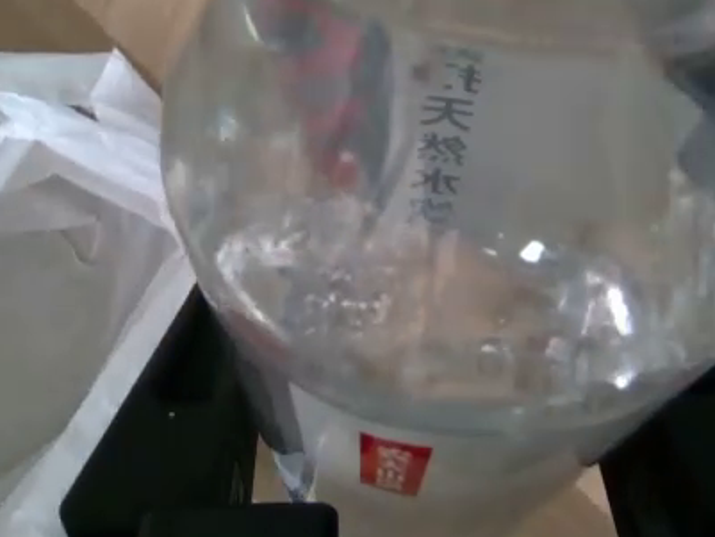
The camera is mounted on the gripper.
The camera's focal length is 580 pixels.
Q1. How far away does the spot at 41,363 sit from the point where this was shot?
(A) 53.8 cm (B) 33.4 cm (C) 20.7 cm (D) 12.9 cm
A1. (B) 33.4 cm

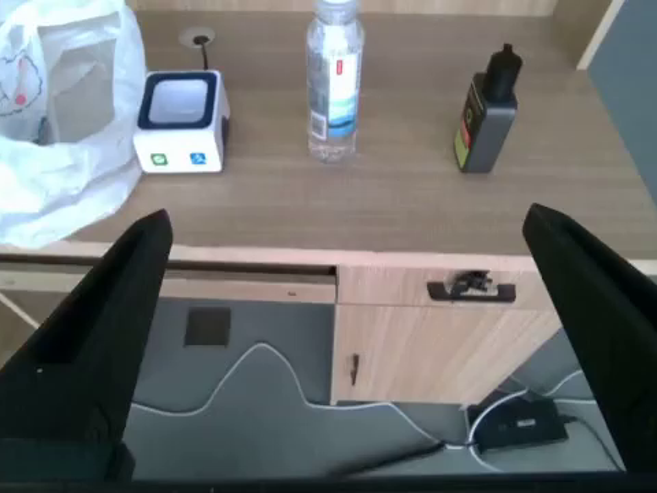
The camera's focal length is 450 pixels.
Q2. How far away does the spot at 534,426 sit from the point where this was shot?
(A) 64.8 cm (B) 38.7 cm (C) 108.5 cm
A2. (C) 108.5 cm

